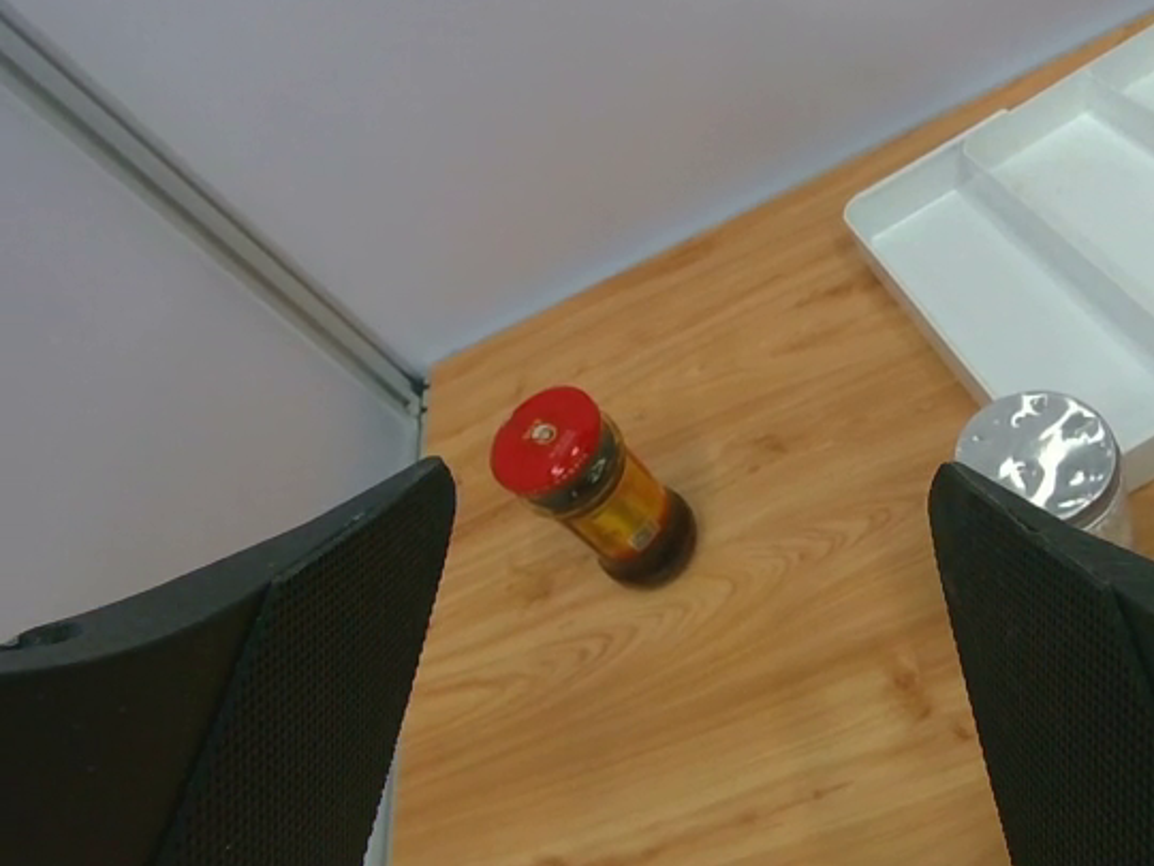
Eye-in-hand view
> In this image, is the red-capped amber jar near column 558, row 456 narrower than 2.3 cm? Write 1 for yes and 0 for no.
0
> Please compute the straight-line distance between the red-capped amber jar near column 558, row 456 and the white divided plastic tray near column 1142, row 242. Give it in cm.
37.2 cm
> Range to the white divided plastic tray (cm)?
50.6 cm
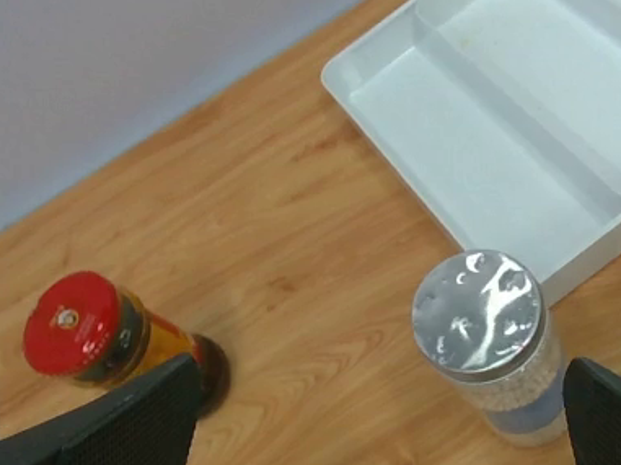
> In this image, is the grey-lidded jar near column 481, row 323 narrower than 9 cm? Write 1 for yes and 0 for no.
1
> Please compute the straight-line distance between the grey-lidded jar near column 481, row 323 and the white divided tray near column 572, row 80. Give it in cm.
28.8 cm
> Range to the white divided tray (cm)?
47.4 cm
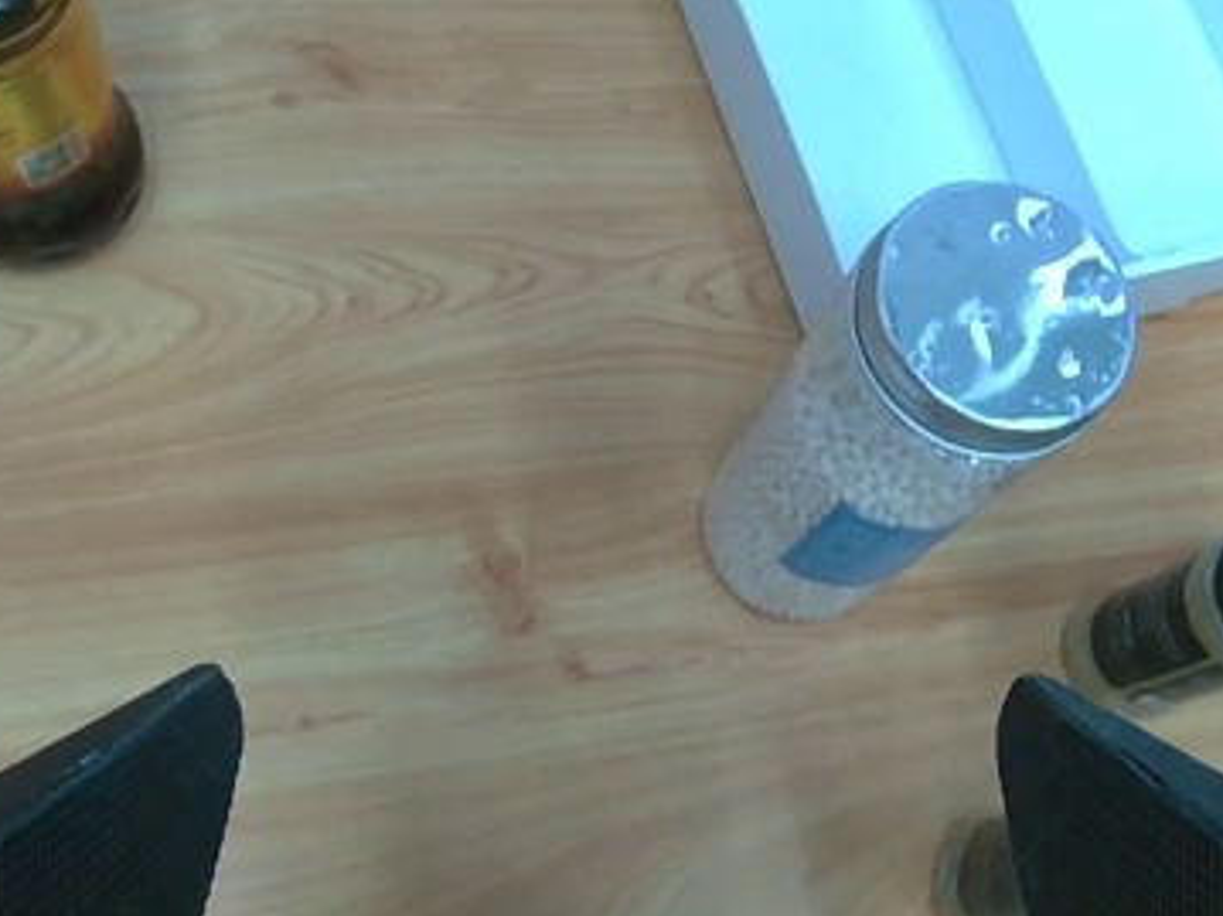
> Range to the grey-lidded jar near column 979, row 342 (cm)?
26.3 cm
